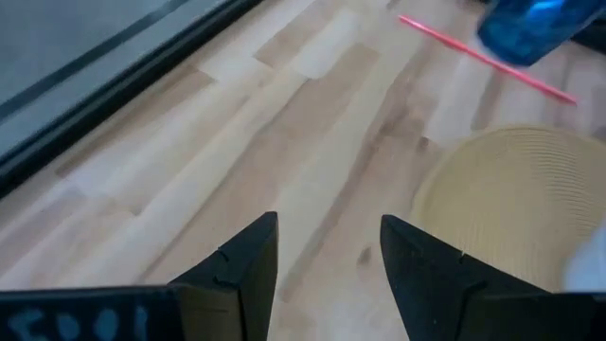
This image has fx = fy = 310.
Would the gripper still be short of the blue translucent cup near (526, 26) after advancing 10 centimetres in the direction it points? yes
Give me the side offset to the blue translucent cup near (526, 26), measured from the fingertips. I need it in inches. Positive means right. 6.7
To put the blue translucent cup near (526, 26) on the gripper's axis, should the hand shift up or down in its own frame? up
